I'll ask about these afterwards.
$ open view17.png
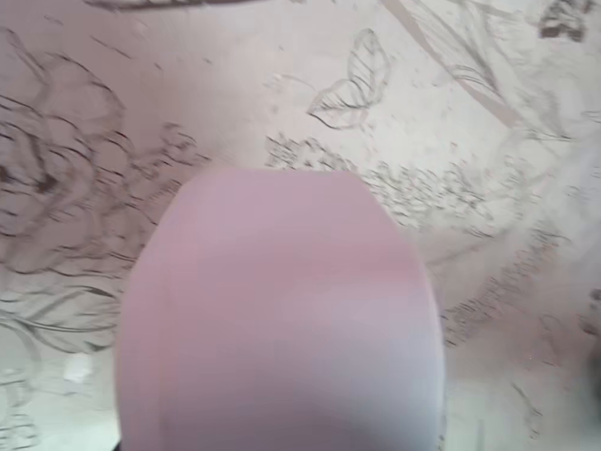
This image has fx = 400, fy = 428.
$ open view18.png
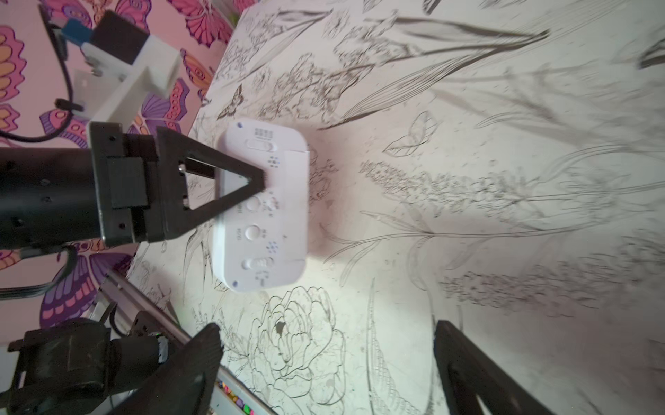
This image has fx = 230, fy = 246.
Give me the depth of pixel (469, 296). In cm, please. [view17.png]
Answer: 28.6
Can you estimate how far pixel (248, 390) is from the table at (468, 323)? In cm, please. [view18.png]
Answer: 25.4
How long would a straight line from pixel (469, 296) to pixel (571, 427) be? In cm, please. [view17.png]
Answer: 15.9
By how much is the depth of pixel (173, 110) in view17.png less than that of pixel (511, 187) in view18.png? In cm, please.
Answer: 2.9
